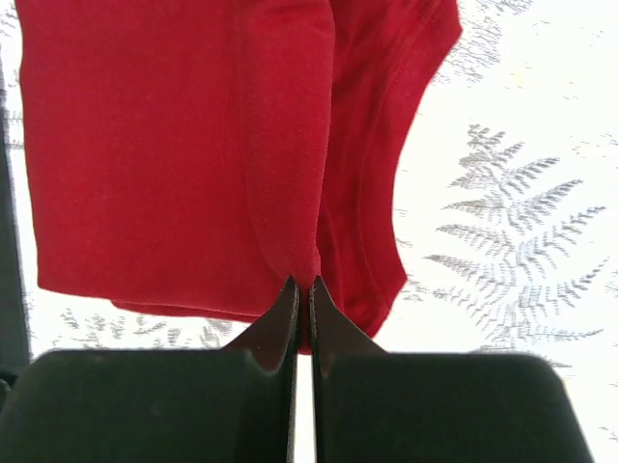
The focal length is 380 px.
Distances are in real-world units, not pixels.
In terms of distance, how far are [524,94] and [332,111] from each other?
0.347 ft

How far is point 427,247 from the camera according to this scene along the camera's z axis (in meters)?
0.226

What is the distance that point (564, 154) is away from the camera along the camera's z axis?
0.208 m

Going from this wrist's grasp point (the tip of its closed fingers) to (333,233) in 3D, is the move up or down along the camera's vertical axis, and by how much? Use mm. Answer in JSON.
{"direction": "up", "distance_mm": 20}

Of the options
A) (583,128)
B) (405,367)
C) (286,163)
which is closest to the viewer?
(405,367)

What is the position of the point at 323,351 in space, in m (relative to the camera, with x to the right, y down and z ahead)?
(0.003, 0.024, 0.078)

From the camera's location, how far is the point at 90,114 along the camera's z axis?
214 millimetres

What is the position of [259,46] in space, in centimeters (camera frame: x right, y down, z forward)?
(-2.4, -9.1, 18.1)

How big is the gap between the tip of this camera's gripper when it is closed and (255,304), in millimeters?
72

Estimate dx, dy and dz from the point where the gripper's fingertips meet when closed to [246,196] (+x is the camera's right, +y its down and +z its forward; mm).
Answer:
(-32, -40, 54)

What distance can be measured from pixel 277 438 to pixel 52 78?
243 millimetres

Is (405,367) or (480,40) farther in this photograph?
(480,40)

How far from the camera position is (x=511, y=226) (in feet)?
0.713

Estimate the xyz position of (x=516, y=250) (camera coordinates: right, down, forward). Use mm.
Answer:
(120, 8, 219)

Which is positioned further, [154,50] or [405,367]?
[154,50]

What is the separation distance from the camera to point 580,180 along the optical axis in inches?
8.21

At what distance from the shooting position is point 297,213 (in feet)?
0.588

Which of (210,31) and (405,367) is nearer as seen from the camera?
(405,367)

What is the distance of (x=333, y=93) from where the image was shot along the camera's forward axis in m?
0.209

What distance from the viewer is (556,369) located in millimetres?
226

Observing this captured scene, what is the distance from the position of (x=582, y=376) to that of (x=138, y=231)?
0.904 feet

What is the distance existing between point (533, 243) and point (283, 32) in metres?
0.178

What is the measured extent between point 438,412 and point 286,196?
0.520 feet

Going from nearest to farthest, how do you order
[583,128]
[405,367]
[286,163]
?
[405,367] → [286,163] → [583,128]

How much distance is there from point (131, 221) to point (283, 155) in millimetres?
100

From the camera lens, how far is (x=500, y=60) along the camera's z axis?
0.205 metres

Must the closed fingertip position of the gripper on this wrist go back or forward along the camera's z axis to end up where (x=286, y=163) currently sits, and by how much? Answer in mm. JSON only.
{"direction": "forward", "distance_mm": 34}
